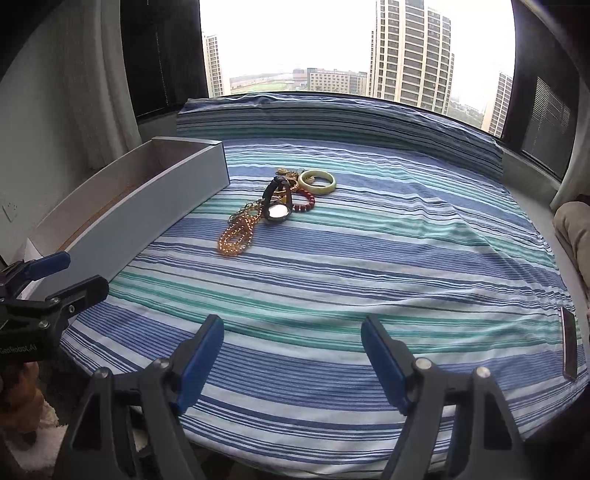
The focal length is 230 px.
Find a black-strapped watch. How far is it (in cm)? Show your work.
Location: (277, 211)
Opposite edges: (277, 175), (277, 222)
Span in the image = 222 - 175 = 47 px
Physical span ~ 7.7 cm
Depth = focal length * physical span / span in the image = 230 * 7.7 / 47 = 37.7 cm
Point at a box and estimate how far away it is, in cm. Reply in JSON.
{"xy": [121, 209], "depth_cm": 27.4}
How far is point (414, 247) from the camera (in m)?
0.325
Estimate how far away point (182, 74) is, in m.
0.638
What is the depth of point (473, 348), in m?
0.205
